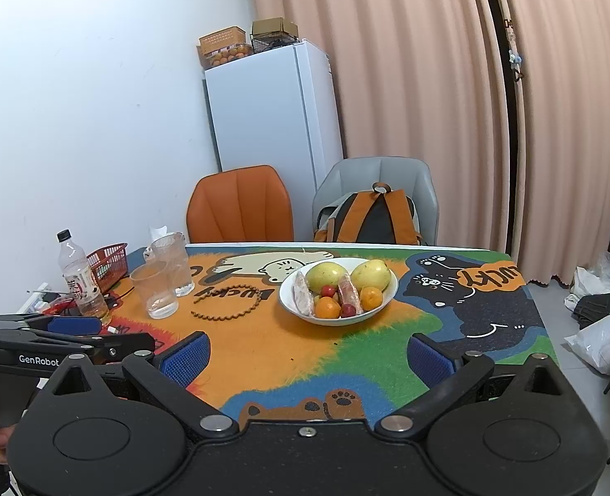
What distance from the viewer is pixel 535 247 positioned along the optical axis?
58.58 inches

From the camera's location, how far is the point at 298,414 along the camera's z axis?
1.091 feet

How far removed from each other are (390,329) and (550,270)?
5.824ft

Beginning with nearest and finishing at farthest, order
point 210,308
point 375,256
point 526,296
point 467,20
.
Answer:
point 526,296 → point 210,308 → point 375,256 → point 467,20

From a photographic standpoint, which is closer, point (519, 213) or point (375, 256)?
point (375, 256)

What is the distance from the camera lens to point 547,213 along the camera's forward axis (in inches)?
54.52

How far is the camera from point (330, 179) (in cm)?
115.7

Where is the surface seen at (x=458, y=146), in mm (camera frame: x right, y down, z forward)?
(841, -568, 1482)

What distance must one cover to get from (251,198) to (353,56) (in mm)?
1003

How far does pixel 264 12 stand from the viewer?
59.17 inches

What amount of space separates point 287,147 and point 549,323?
1681 millimetres

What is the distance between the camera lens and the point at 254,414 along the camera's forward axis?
33.9cm

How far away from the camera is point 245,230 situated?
4.619 ft

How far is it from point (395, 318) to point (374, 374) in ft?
0.42

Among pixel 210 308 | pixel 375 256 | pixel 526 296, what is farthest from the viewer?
pixel 375 256

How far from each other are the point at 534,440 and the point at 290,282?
541mm

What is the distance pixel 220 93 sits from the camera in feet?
4.34

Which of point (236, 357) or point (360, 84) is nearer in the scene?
point (236, 357)

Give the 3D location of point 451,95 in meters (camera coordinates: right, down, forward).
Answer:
(0.791, -0.834, 1.382)

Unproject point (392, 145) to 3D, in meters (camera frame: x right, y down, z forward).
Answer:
(0.494, -0.587, 1.638)

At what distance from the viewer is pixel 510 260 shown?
580 mm

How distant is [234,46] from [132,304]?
49.03 inches
